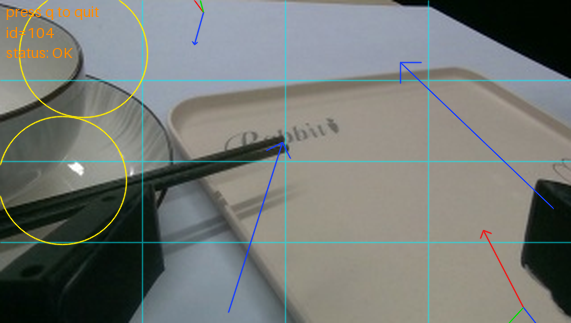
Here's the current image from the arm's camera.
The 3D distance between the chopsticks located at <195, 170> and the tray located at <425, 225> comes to 145 millimeters.
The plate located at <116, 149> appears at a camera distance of 216 millimeters.
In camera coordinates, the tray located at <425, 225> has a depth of 238 millimeters.
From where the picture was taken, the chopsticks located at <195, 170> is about 185 millimeters away.
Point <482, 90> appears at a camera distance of 440 millimeters.
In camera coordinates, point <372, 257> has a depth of 208 millimeters.
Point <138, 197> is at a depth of 85 millimeters.
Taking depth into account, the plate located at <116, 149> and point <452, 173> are 232 millimeters apart.
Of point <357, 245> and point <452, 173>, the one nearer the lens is point <357, 245>.
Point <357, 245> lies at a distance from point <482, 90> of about 322 millimeters.
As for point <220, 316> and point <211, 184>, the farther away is point <211, 184>.
